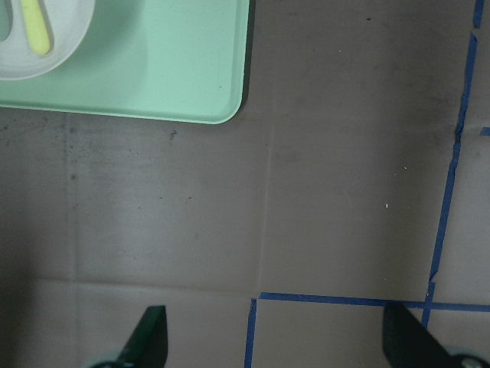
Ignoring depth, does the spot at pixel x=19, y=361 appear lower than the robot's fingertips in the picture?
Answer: yes
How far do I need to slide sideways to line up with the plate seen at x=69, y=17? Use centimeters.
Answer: left by 21.9 centimeters
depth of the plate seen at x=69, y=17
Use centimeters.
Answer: 41.0 centimeters
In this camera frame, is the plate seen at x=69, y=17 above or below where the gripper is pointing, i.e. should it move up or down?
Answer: up
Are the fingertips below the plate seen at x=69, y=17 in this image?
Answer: yes
